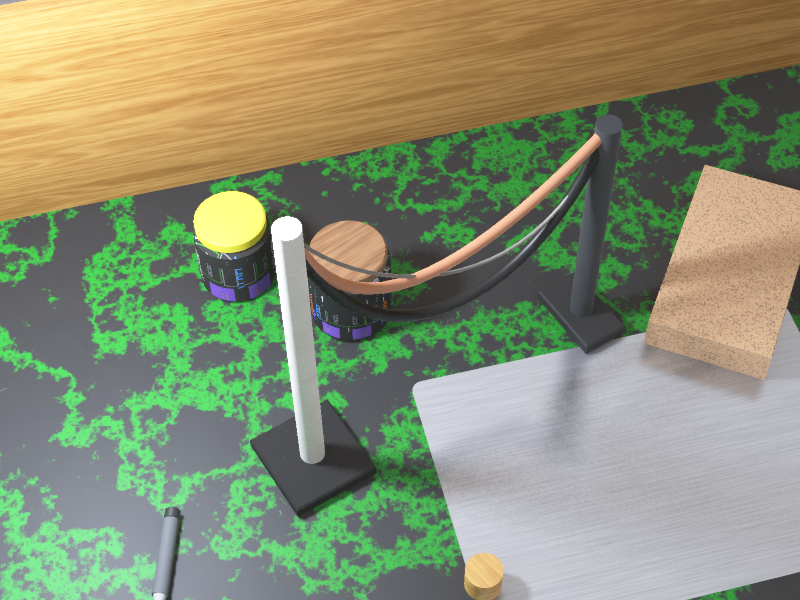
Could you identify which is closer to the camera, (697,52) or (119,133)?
(119,133)

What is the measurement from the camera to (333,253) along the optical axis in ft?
4.996

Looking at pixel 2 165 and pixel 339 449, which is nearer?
pixel 339 449

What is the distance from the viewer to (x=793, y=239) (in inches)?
63.42

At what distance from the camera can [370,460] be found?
1.482 m

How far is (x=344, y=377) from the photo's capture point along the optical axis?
5.117 feet

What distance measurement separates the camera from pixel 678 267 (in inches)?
62.57

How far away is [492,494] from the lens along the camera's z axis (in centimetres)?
147.3

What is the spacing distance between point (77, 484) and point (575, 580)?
51.2cm

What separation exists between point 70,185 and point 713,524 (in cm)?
81.0

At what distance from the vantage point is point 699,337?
153.6 cm

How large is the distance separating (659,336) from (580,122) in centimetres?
34.1

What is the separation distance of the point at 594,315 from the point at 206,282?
1.406 feet

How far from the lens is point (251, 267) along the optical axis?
5.169 ft

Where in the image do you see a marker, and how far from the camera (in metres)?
(166, 553), 1.421 metres

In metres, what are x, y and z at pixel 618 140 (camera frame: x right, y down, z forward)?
(0.205, -0.150, 1.366)

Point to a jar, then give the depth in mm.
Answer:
[234,246], 1543 mm

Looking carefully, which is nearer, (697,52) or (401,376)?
(401,376)

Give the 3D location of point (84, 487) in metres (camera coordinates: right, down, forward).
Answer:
(-0.321, 0.191, 1.483)
